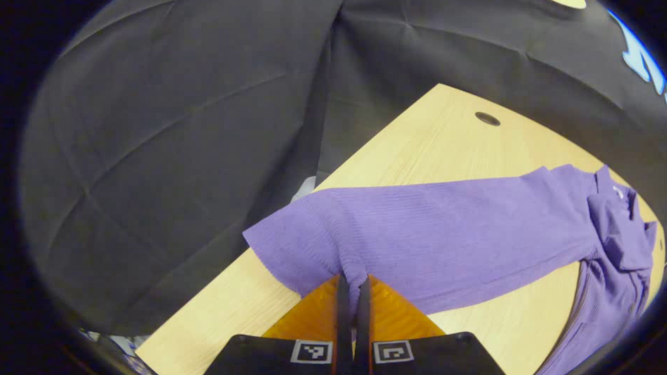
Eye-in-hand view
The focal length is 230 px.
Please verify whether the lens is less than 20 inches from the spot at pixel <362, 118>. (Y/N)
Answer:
N
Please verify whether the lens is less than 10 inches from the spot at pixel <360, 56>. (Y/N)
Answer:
N
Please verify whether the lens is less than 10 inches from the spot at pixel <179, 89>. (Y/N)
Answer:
N
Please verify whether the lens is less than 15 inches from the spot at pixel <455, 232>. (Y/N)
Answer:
Y
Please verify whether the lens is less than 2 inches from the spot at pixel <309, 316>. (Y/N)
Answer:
N
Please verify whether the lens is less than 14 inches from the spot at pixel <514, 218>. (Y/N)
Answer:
Y
